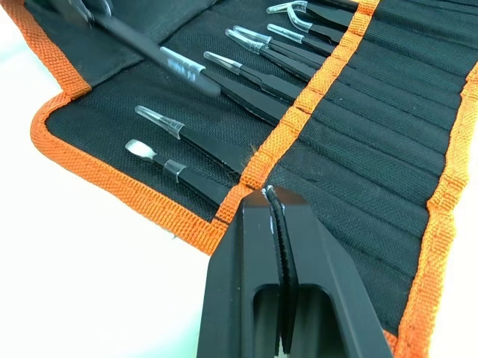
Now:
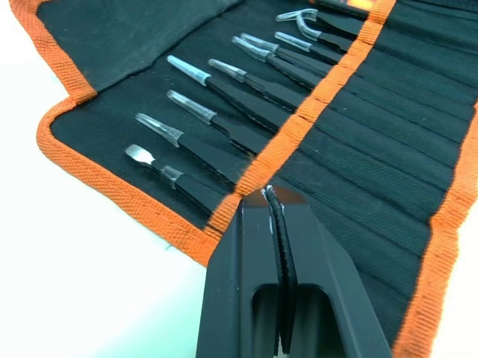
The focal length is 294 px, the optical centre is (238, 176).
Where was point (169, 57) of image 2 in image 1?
[162, 50]
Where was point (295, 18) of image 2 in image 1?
[286, 10]
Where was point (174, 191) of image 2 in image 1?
[178, 184]
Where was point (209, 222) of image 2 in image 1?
[216, 214]
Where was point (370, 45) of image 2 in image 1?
[360, 36]
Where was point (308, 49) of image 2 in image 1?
[300, 41]
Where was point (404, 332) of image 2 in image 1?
[408, 309]
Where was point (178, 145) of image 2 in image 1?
[179, 137]
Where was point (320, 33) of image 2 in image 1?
[311, 25]
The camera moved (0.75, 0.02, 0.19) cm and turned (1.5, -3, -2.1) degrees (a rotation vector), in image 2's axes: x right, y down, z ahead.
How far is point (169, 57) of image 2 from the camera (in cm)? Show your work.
Match in image 1: (162, 50)
Lens distortion: small
Without the rotation = (162, 50) rotated by (-1.5, 3, 2.1) degrees = (183, 58)
Parallax in x = 183 − 169 = 14 px
Pixels from centre = 183 − 238 = -55 px
Depth = (focal length × move right − pixels from centre × move ahead) ÷ parallax = (294 × 0.75 − (-55) × 0.19) ÷ 14 = (220.5 − (-10.45)) ÷ 14 = 230.95 ÷ 14 = 16.5 cm
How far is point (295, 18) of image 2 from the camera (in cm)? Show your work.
Match in image 1: (286, 10)
Lens distortion: small
Without the rotation = (286, 10) rotated by (-1.5, 3, 2.1) degrees = (307, 20)
Parallax in x = 307 − 295 = 12 px
Pixels from centre = 307 − 238 = 69 px
Depth = (focal length × move right − pixels from centre × move ahead) ÷ parallax = (294 × 0.75 − 69 × 0.19) ÷ 12 = (220.5 − 13.11) ÷ 12 = 207.39 ÷ 12 = 17.3 cm
